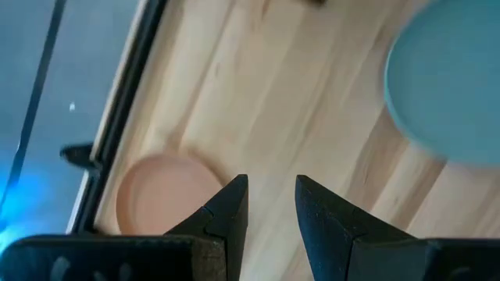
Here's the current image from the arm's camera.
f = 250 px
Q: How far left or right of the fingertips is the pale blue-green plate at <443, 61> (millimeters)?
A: Right 201mm.
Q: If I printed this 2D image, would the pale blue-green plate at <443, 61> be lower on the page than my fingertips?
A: No.
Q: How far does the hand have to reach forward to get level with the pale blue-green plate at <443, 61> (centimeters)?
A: Approx. 19.4cm.
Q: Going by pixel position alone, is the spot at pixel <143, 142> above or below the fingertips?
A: Above.
